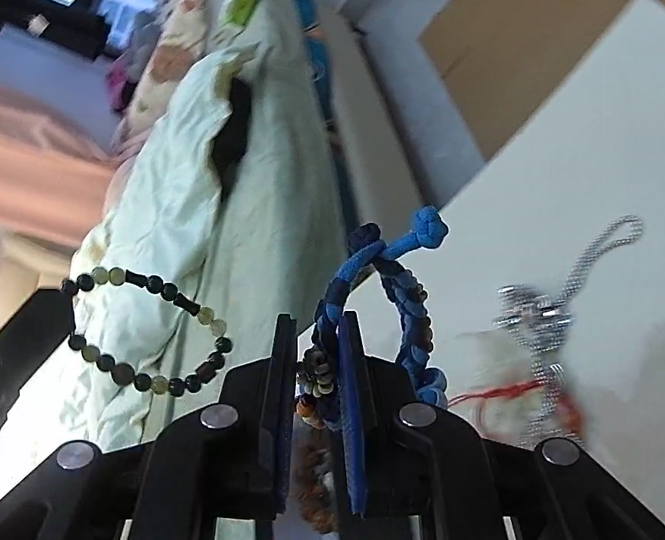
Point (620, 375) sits 0.20 metres from the camera.
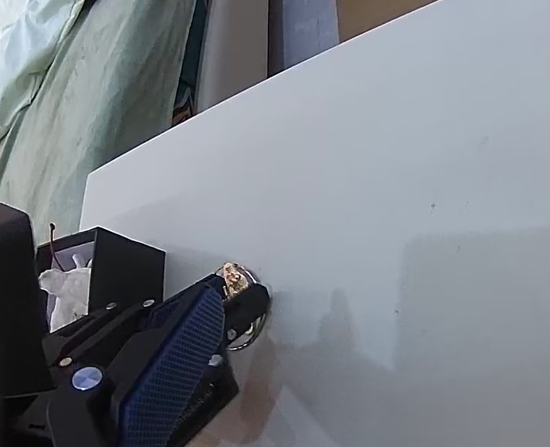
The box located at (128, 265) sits 0.29 metres from the camera.
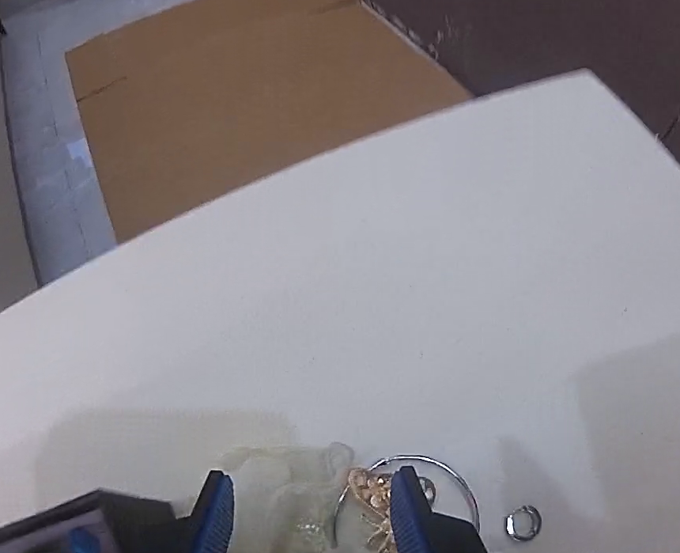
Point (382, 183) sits 0.21 metres from the camera.
